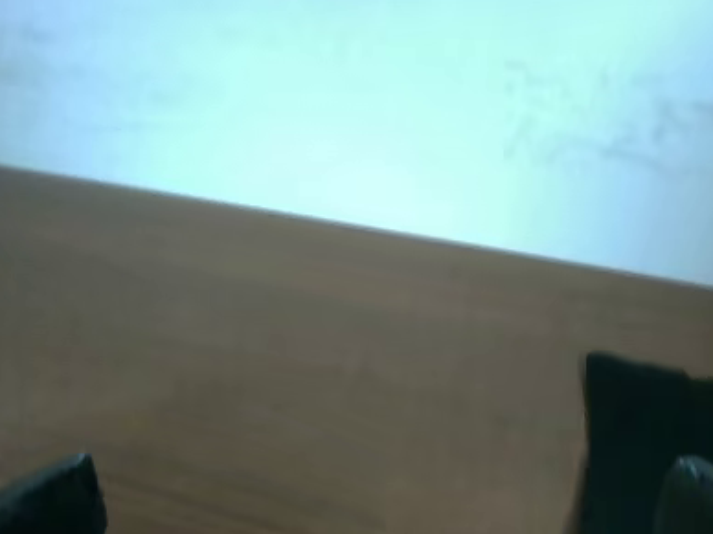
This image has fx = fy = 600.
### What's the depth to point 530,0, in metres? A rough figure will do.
Estimated at 0.55m.

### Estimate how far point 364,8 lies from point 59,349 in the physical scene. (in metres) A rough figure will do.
It's about 0.42m.

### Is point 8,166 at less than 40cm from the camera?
no

